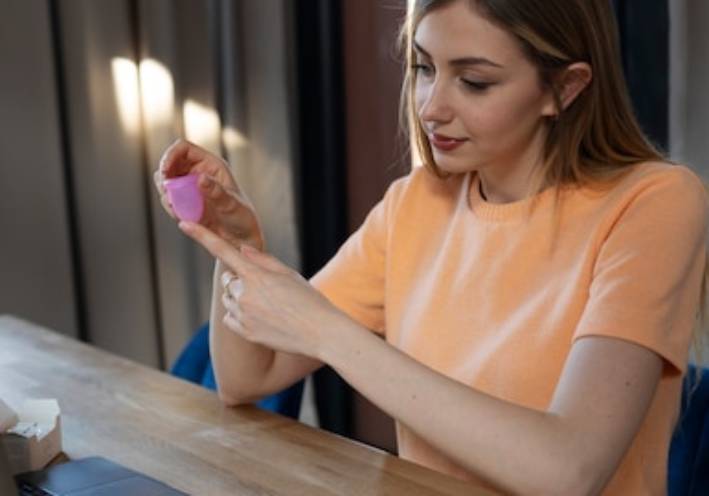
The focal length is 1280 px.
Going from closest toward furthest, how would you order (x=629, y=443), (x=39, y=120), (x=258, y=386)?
(x=629, y=443), (x=258, y=386), (x=39, y=120)

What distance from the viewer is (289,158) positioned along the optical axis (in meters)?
3.16

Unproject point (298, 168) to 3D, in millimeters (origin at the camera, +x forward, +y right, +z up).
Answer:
(3285, -144, 204)

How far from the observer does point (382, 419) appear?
3.27 m

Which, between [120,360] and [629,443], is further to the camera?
[120,360]

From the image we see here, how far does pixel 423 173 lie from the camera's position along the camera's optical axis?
1793mm

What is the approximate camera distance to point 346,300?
5.95 feet

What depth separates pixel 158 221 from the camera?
3.04 meters

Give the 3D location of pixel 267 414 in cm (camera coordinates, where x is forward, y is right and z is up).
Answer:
(168, -11, -22)

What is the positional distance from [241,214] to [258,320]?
12.1 inches

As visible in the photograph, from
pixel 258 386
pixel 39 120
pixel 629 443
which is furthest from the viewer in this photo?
pixel 39 120

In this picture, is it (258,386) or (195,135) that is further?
(195,135)

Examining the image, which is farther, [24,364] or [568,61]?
[24,364]

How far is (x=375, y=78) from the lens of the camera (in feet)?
10.5

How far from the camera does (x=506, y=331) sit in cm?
158

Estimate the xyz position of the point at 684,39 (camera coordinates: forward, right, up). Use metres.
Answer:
(2.77, 0.70, 0.44)

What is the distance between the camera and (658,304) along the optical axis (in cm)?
139

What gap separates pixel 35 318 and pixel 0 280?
0.12m

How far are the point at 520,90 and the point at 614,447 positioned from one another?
465 mm

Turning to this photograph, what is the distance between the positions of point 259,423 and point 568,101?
56 cm

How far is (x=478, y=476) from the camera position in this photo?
1.43 metres

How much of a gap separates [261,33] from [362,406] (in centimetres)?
99

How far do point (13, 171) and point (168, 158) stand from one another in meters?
1.35
